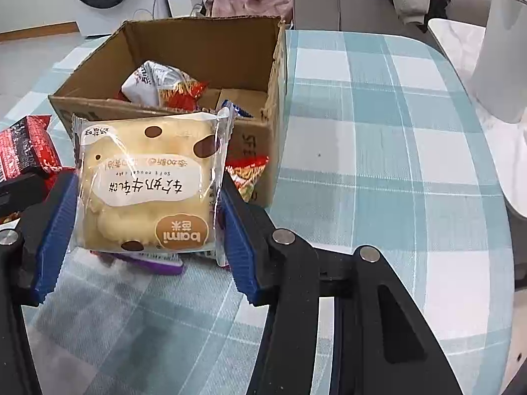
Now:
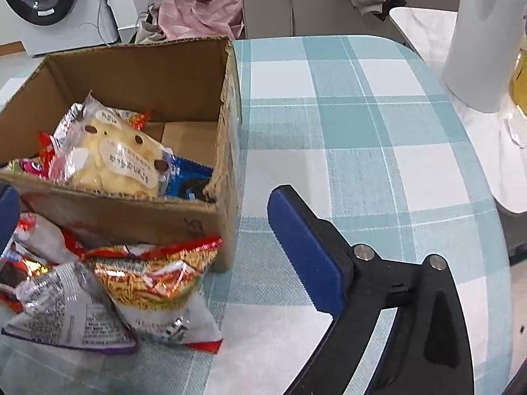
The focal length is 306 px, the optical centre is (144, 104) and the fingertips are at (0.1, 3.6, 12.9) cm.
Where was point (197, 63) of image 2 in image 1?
[252, 38]
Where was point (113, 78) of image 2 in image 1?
[180, 45]
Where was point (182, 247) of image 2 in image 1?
[236, 164]
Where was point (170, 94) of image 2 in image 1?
[227, 64]
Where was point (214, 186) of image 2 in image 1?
[267, 109]
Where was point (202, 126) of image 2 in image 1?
[253, 94]
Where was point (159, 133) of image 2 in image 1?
[216, 96]
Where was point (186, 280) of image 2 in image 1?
[239, 187]
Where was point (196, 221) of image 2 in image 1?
[251, 137]
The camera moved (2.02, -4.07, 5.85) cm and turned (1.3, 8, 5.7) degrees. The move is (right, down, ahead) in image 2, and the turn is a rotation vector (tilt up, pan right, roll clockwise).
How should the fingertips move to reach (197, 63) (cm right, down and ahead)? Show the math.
Same point in image 1: (252, 38)
Lens distortion: too large to triangulate
Estimated depth ~ 29.1 cm
Right of the camera = (x - centre x) * depth / focal length = (197 - 144) * 29.1 / 306 = 5.0 cm
Down from the camera = (y - centre y) * depth / focal length = (63 - 104) * 29.1 / 306 = -3.9 cm
From the fingertips = (right, down, depth) - fingertips = (5.0, -3.9, 29.1) - (0.1, 3.6, 12.9) = (4.9, -7.5, 16.2) cm
Is that point where the fingertips would close? no
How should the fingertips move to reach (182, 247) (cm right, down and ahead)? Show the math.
Same point in image 1: (236, 164)
Lens distortion: too large to triangulate
Estimated depth ~ 16.6 cm
Right of the camera ~ 2.2 cm
Down from the camera ~ 8.5 cm
From the fingertips = (right, down, depth) - fingertips = (2.2, 8.5, 16.6) - (0.1, 3.6, 12.9) = (2.1, 4.9, 3.7) cm
Is that point where the fingertips would close? no
